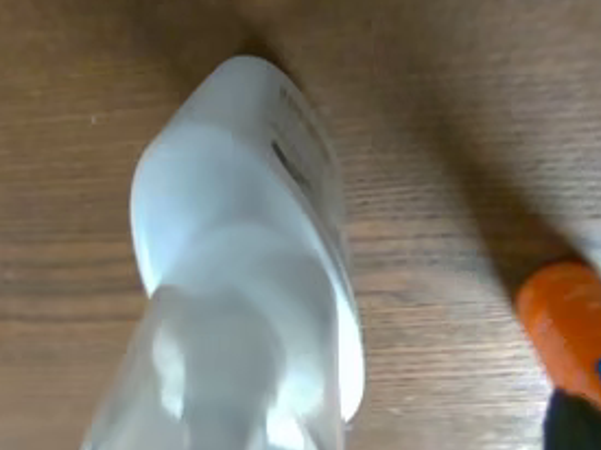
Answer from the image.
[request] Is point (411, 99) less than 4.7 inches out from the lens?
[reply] No.
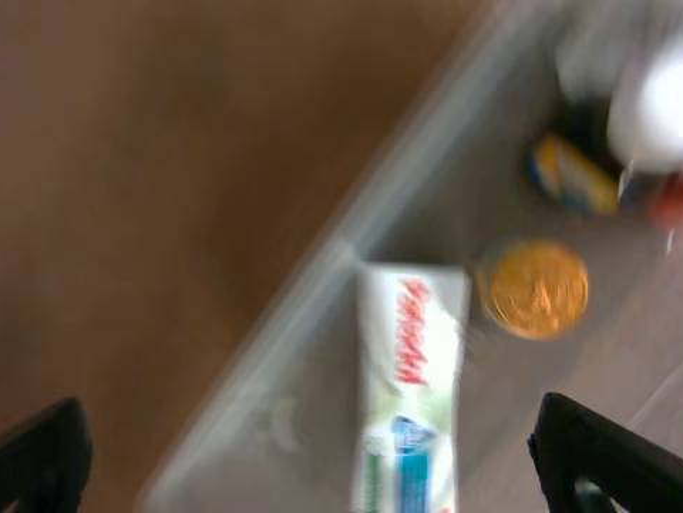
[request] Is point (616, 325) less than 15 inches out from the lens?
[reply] Yes.
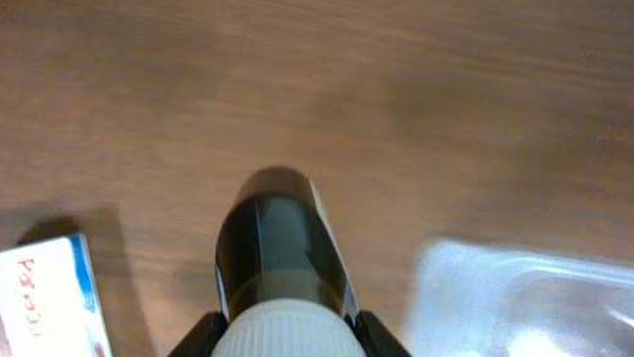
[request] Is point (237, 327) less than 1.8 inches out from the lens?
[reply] No.
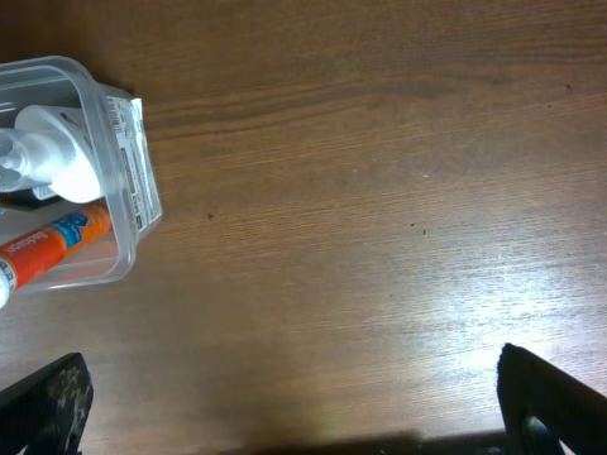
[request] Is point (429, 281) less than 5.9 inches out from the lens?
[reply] No.
